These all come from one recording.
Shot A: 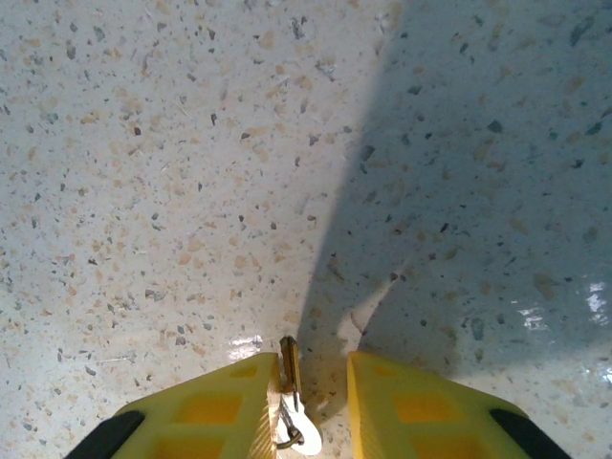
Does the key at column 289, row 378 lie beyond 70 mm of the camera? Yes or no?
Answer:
yes
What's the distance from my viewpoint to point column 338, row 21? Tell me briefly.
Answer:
Maybe 79 mm.
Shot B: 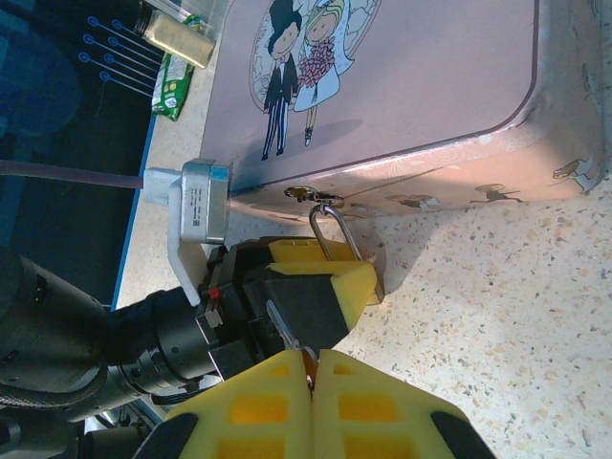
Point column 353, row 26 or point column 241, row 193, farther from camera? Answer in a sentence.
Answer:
The farther one is point column 241, row 193.
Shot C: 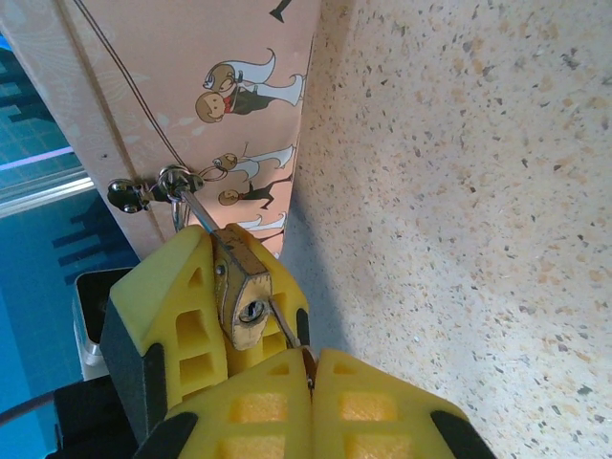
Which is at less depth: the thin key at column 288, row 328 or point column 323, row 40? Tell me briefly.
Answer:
Looks like the thin key at column 288, row 328.
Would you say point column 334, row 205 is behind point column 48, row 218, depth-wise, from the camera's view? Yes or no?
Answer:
no
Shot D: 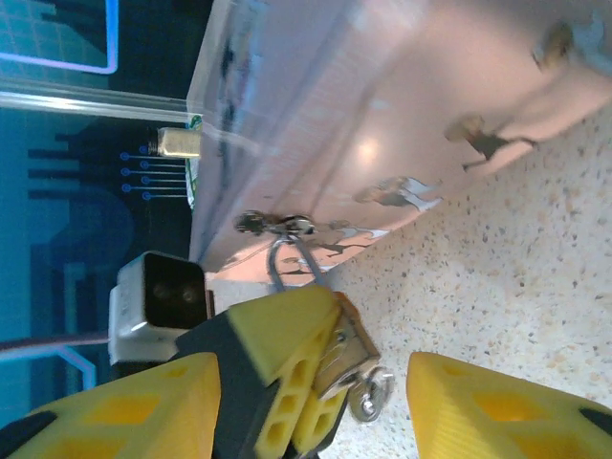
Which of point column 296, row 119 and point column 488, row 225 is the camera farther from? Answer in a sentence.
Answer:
Point column 488, row 225 is the more distant one.
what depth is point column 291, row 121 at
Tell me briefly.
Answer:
Depth: 112 mm.
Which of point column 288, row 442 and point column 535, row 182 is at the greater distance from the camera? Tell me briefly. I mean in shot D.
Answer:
Looks like point column 535, row 182.
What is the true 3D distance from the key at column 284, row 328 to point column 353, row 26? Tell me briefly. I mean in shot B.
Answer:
About 153 mm, straight-line.
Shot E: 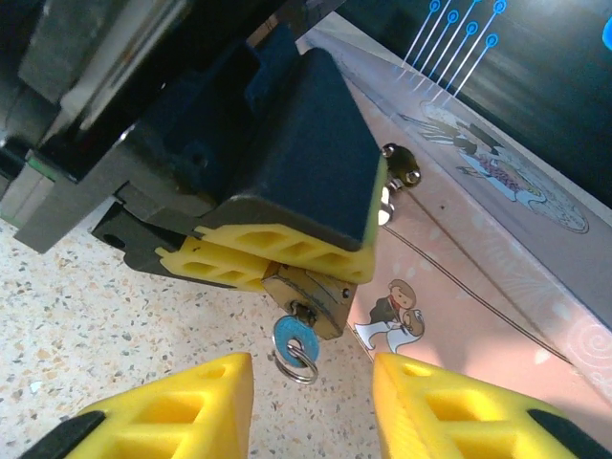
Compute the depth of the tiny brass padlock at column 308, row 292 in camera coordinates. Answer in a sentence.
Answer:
That's 107 mm.
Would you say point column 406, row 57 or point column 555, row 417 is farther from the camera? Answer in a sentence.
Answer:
Point column 406, row 57 is further away.
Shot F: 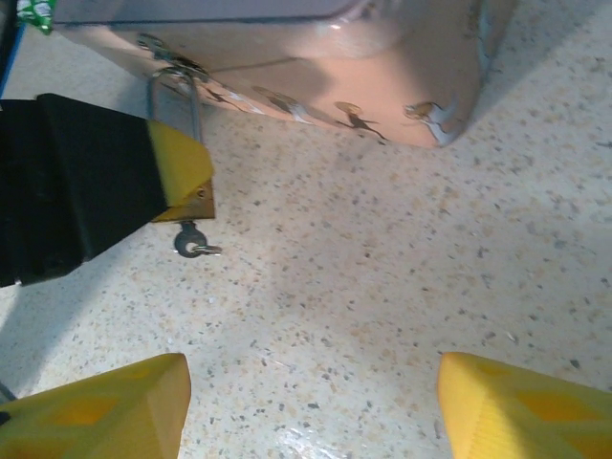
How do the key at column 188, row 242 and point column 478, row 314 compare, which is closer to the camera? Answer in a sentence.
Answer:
It looks like point column 478, row 314 is nearer.
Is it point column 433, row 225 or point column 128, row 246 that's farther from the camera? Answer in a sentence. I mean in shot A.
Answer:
Point column 128, row 246 is deeper.
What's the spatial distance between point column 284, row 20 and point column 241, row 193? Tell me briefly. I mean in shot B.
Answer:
Close to 112 mm.
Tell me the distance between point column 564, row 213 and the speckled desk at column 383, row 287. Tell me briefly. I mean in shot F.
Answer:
roughly 73 mm
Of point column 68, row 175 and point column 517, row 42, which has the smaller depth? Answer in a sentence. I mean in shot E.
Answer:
Point column 68, row 175 is closer.
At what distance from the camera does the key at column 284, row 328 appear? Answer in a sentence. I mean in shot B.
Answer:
It's 187 mm away.
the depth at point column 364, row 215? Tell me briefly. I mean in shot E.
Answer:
Maybe 94 mm.
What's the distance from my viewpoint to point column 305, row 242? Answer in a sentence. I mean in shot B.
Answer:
It's roughly 254 mm from the lens.
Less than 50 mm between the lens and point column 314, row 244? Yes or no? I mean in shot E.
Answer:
no
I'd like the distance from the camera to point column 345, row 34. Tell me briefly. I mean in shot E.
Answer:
Roughly 615 mm.
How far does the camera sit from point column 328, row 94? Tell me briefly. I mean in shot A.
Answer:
Roughly 82 mm.
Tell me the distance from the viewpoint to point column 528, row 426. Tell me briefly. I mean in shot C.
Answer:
Looks like 146 mm.
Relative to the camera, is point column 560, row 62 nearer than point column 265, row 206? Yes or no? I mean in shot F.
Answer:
yes
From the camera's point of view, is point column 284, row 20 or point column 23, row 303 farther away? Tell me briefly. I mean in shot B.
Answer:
Probably point column 284, row 20.
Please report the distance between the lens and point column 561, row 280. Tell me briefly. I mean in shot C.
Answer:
110 mm.
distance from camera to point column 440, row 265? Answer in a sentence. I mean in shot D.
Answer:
Point column 440, row 265 sits about 209 mm away.
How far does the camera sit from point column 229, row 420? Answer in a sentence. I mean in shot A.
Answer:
Point column 229, row 420 sits about 72 mm away.
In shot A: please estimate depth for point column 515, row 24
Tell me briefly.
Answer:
Estimated at 71 mm.
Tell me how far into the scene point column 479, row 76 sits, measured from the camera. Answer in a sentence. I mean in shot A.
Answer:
Its depth is about 74 mm.
